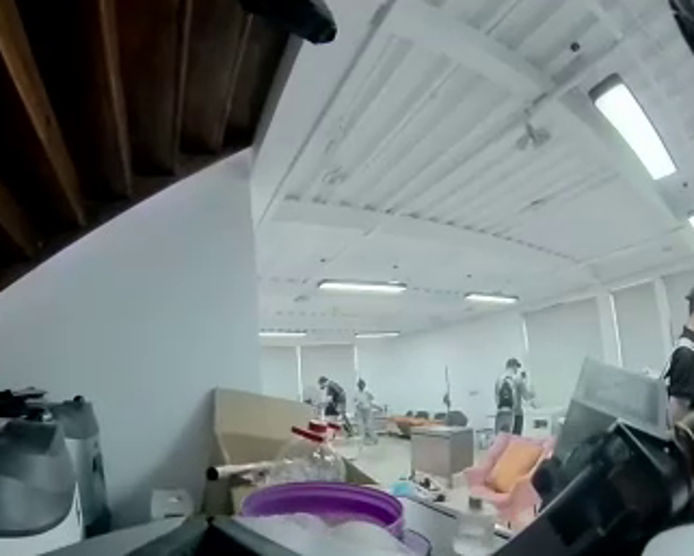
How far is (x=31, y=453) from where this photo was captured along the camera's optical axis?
0.229m

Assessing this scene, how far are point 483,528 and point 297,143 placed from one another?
71.45 inches

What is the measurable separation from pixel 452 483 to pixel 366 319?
259.4 cm

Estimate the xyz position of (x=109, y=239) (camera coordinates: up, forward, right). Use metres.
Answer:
(0.253, 1.342, -1.132)

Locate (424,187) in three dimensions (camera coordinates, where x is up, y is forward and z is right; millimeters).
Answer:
(753, 2941, 661)

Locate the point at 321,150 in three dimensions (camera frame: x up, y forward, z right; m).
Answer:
(0.858, 2.264, -0.138)

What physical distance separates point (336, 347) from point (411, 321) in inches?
50.46

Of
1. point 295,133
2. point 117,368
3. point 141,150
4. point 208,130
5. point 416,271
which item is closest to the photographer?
point 117,368

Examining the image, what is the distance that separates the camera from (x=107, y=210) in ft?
4.372

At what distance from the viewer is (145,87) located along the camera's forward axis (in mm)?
1031

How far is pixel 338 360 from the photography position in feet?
17.414

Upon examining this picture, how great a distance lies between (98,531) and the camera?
638 mm

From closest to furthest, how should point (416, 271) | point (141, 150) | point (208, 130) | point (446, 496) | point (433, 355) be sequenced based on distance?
point (141, 150), point (208, 130), point (446, 496), point (416, 271), point (433, 355)

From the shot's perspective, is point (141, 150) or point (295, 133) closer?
point (141, 150)

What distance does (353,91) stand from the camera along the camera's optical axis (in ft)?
6.068

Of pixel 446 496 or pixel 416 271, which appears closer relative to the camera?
pixel 446 496

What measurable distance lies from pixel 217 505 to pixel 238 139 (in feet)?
6.177

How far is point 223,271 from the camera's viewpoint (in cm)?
165.9

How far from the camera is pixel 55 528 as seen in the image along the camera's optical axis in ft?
0.655

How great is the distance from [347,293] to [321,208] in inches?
76.64

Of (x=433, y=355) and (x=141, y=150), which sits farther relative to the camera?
(x=433, y=355)

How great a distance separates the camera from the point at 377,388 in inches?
214.06

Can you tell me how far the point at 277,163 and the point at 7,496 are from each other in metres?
1.973
